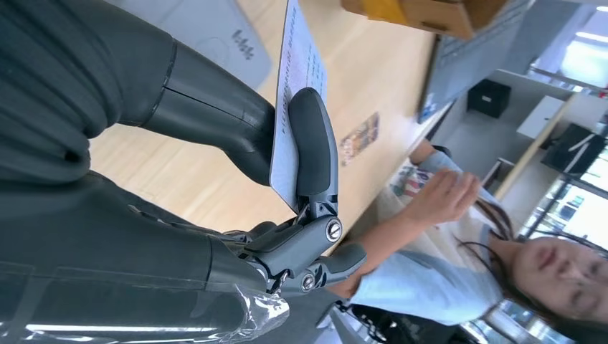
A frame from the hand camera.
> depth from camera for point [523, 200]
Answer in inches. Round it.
94 in.
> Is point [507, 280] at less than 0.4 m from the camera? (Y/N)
N.
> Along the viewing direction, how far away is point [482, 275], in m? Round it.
0.68 m.
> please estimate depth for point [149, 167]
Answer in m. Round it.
0.25 m.
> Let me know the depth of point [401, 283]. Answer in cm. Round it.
62 cm.
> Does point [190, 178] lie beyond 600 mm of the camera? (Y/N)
N.
